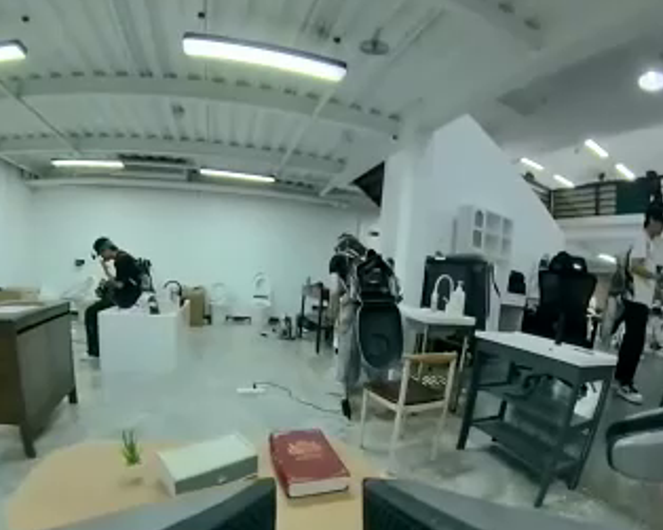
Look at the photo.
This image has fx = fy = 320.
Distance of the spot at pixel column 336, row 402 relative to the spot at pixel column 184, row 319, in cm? 206.3 centimetres.
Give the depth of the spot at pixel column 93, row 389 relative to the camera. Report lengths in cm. 204.5 centimetres.
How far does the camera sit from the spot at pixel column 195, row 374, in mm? 2712 millimetres.
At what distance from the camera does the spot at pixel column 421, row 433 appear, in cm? 195.1 centimetres.
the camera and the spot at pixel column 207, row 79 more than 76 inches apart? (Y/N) Y.
